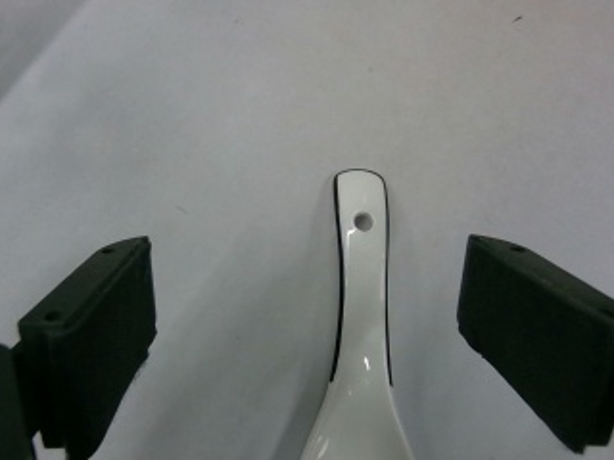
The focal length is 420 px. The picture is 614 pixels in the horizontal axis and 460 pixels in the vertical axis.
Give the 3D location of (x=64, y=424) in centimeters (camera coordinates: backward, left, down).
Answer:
(-6.2, 3.8, 3.1)

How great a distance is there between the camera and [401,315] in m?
0.141

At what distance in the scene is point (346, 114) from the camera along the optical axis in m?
0.148

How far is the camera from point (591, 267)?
149 mm

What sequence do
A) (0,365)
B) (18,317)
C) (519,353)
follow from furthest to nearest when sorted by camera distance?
(18,317) → (519,353) → (0,365)

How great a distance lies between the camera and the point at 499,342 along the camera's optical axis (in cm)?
8.9

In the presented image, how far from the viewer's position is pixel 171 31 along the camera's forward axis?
0.146 m

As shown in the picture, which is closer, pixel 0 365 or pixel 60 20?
pixel 0 365

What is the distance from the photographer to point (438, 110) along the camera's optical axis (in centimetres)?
15.1

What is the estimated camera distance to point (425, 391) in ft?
0.454

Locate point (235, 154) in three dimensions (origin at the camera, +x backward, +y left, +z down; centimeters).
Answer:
(-14.2, 2.5, -2.6)

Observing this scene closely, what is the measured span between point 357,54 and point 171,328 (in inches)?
4.54

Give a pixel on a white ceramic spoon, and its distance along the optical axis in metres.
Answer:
(361, 296), 0.130 metres

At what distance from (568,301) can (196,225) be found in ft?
0.343

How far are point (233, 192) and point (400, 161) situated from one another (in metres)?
0.059

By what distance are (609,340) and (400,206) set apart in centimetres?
8.4

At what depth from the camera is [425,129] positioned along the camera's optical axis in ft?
0.491

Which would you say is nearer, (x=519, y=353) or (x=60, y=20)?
(x=519, y=353)
